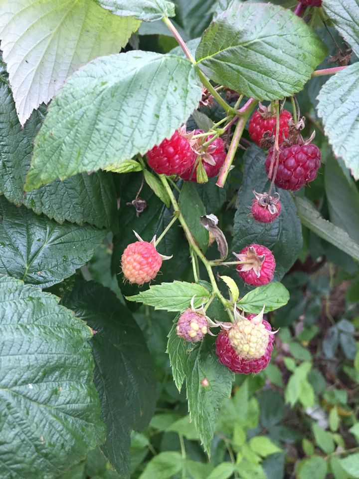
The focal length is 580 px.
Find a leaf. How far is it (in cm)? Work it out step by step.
Pixel: (113, 114)
Edge pixels: (26, 179), (192, 66)
Apparent size = √((192 - 26)² + (179 - 66)²) = 201 px
Physical size ≈ 6.3 cm
Depth = focal length × physical size / apparent size = 580 × 6.3 / 201 = 18.2 cm
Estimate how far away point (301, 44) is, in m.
0.193
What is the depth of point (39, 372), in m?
0.192
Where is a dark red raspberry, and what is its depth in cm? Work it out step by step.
Pixel: (238, 361)
Edge pixels: (216, 353), (271, 354)
Apparent size = √((271 - 216)² + (354 - 353)²) = 55 px
Physical size ≈ 1.9 cm
Depth = focal length × physical size / apparent size = 580 × 1.9 / 55 = 20.0 cm
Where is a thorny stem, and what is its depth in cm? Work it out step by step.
Pixel: (196, 247)
Edge pixels: (159, 174), (232, 321)
Apparent size = √((232 - 159)² + (321 - 174)²) = 164 px
Physical size ≈ 6.1 cm
Depth = focal length × physical size / apparent size = 580 × 6.1 / 164 = 21.6 cm
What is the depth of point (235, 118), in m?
0.217
